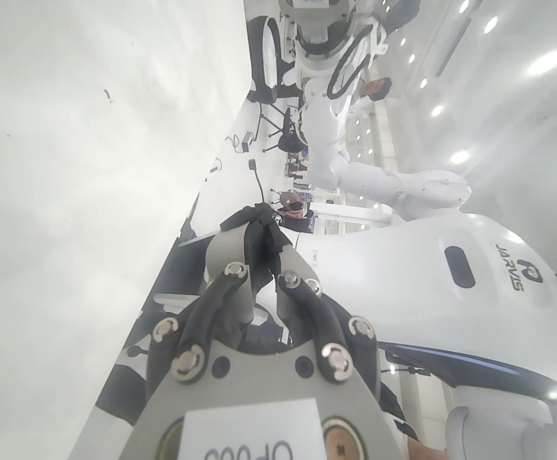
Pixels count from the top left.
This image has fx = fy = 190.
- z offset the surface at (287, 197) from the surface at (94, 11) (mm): 3908
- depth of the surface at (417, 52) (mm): 4714
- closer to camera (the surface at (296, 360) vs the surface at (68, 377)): surface at (296, 360)
